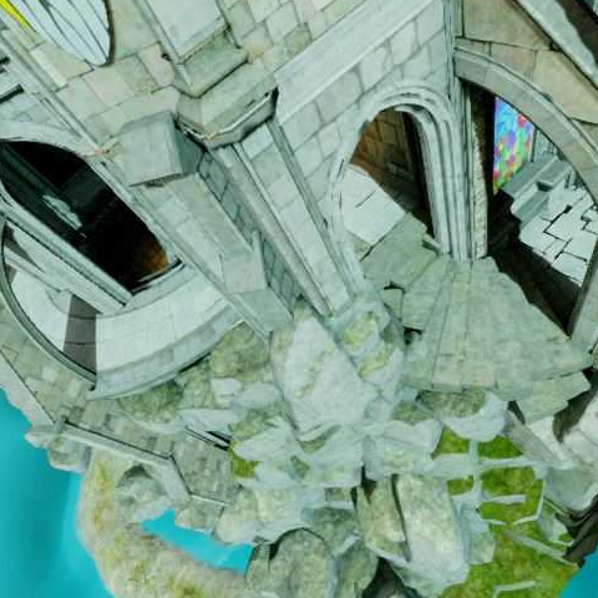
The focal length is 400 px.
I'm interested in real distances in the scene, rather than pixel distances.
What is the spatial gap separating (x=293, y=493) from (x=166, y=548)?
39.5 feet

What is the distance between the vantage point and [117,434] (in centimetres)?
1283

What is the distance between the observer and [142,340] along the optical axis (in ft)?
40.9

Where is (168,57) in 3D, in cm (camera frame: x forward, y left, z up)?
(437, 139, 259)

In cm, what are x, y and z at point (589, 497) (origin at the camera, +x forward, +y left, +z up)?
(1309, -990, -674)

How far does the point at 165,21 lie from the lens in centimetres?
402

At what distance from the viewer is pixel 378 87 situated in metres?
6.10

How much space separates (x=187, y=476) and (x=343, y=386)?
398 inches

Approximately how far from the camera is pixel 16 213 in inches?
417

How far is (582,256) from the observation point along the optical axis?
10.8 metres

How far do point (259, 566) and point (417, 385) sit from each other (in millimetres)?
13723

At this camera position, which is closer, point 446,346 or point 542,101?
point 542,101

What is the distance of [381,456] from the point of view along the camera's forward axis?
13184 mm

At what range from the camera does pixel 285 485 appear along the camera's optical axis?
1692cm

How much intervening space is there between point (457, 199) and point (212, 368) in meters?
7.61

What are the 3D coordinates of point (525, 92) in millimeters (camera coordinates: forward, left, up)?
(6022, -3495, 3172)

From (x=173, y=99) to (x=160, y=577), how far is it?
86.6 feet

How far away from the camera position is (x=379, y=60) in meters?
5.85

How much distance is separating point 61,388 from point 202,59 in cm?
1018

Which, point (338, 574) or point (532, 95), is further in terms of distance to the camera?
point (338, 574)

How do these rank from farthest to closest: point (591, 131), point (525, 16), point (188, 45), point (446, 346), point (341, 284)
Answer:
1. point (446, 346)
2. point (341, 284)
3. point (591, 131)
4. point (525, 16)
5. point (188, 45)

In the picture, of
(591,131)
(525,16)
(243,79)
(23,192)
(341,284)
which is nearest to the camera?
(243,79)

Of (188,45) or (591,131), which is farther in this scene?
(591,131)
